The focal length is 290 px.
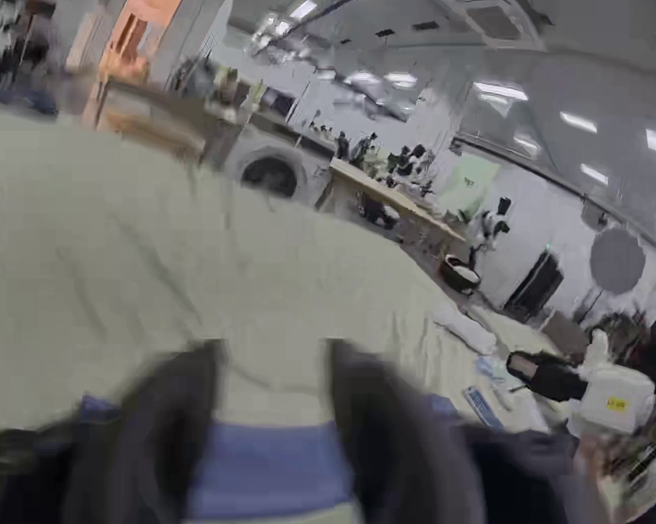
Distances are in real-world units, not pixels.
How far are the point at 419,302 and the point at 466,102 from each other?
762.9 centimetres

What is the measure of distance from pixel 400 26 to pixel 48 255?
1012.4cm

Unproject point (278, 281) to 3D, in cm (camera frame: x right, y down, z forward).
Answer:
(-11.1, 4.4, 65.4)

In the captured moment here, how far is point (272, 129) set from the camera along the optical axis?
4.897 ft

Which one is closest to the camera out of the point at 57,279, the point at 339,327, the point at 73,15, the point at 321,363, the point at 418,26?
the point at 57,279

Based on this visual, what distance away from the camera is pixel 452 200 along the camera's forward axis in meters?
5.475

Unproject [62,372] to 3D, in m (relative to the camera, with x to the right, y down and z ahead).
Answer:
(-0.278, 0.141, 0.218)

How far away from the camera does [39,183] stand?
1.186 feet

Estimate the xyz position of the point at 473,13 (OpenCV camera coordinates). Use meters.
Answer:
(2.050, -2.909, 2.486)

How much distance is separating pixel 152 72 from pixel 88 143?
5873 millimetres

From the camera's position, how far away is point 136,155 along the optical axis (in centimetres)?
74.3

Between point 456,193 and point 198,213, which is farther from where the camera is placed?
point 456,193

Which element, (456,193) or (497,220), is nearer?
(497,220)

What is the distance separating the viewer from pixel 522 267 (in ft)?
15.056

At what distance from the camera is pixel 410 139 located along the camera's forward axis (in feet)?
22.260

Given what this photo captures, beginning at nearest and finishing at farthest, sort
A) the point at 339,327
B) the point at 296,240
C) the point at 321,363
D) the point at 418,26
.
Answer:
the point at 321,363
the point at 339,327
the point at 296,240
the point at 418,26

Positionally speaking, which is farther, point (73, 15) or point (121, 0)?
point (121, 0)

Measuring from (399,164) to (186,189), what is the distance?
4665mm

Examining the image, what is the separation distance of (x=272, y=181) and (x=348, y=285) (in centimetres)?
110.5

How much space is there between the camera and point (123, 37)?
12.116ft

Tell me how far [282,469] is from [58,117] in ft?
3.782

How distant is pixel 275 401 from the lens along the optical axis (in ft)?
1.291

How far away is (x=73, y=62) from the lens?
310.2cm
